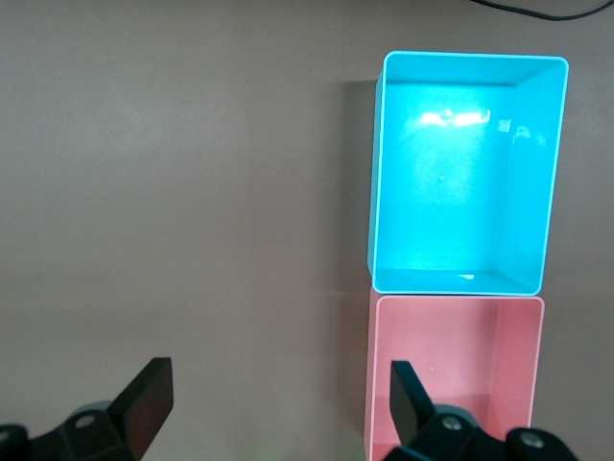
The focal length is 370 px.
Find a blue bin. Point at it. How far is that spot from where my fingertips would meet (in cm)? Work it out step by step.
Where the fingertips would meet: pixel (284, 367), depth ≈ 16.4 cm
Blue bin: pixel (467, 124), depth ≈ 58.1 cm
Ahead = object depth - fingertip depth = 58.1 - 16.4 = 41.7 cm
Right of the fingertips ≈ 26.0 cm
Down from the fingertips ≈ -22.9 cm
Distance = √(ahead² + right² + down²) = √(41.7² + 26.0² + (-22.9)²) = 54.2 cm
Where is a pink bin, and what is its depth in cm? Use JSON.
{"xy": [470, 346], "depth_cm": 63.2}
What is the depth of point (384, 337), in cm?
62.8
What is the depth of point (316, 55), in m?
0.563
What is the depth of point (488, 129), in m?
0.582
